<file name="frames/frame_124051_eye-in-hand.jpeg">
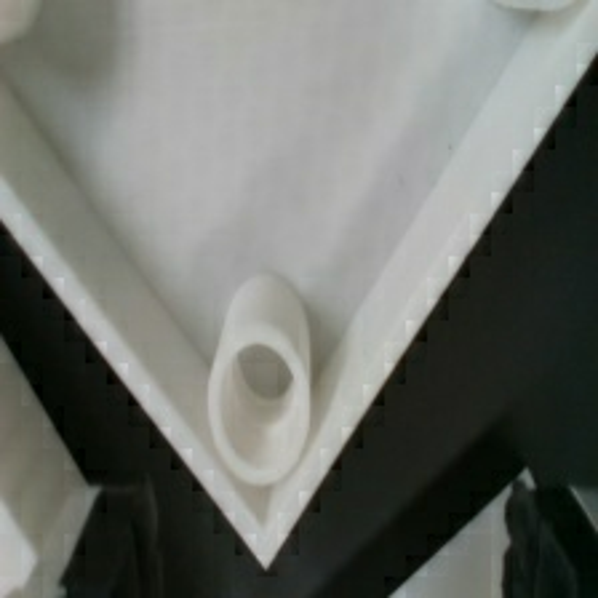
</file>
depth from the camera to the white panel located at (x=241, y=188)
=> Depth: 14.0 centimeters.
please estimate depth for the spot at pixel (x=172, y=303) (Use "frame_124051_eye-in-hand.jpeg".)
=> The spot at pixel (x=172, y=303) sits about 14.8 centimeters away.
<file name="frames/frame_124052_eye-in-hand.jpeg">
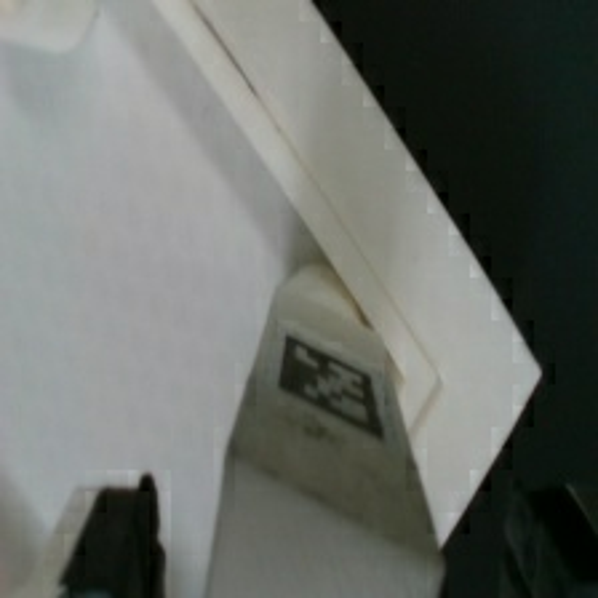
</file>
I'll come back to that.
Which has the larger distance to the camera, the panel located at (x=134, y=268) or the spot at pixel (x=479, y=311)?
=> The panel located at (x=134, y=268).
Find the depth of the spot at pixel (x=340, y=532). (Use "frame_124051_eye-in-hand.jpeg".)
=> Looks like 17.0 centimeters.
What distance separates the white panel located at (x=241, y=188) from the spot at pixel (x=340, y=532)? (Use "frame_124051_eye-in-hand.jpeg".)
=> About 8.7 centimeters, straight-line.
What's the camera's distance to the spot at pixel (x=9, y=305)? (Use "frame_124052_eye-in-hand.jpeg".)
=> 15.8 centimeters or so.
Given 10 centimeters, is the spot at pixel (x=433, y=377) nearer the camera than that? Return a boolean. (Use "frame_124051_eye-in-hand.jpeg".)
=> false
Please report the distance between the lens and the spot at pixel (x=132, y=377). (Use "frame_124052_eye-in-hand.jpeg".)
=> Its depth is about 16.0 centimeters.
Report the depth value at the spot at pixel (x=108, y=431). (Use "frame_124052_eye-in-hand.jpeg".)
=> Roughly 16.2 centimeters.
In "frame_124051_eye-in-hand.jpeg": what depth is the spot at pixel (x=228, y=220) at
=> Roughly 14.2 centimeters from the viewpoint.
